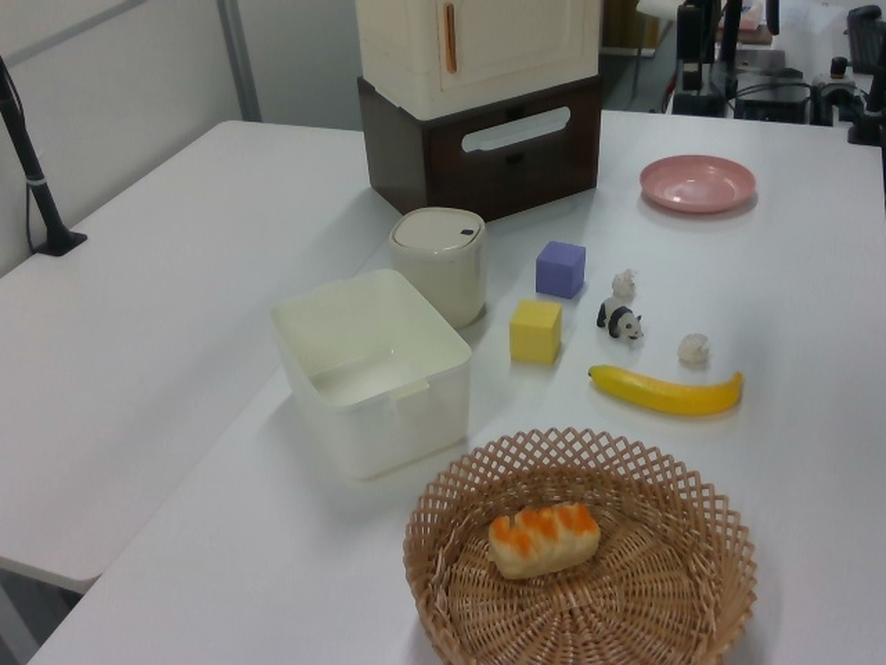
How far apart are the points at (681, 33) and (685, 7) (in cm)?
2.8
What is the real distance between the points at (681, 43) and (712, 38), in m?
0.12
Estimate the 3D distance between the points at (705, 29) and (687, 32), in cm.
3.7
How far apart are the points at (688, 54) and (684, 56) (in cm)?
0.5
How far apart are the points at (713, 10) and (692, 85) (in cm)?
8.5
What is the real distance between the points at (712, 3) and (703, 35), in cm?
3.8
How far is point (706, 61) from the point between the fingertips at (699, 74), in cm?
4.3
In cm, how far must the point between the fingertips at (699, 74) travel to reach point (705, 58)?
4.3
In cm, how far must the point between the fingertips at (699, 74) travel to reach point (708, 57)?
4.4
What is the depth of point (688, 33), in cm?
95.7
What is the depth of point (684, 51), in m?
0.97
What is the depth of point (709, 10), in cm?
97.9
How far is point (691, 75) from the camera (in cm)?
99.8
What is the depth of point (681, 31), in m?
0.96
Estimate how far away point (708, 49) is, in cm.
107.0
